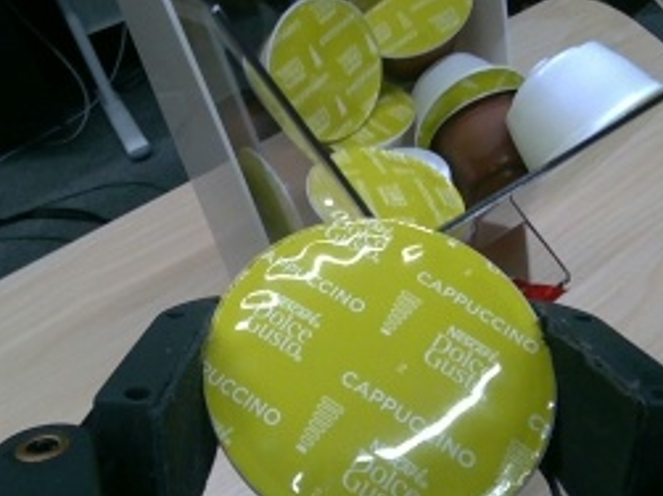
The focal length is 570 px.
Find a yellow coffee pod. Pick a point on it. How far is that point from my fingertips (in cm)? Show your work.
Where the fingertips would meet: pixel (377, 346), depth ≈ 11.2 cm
Yellow coffee pod: pixel (381, 373), depth ≈ 8.3 cm
Forward = object depth - fingertip depth = 8.3 - 11.2 = -2.9 cm
Right of the fingertips ≈ -0.2 cm
Down from the fingertips ≈ 0.2 cm
Total distance = √(forward² + right² + down²) = √((-2.9)² + (-0.2)² + 0.2²) = 2.9 cm
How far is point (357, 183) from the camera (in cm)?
18.9
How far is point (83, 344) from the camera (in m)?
0.422
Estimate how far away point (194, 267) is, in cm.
45.6
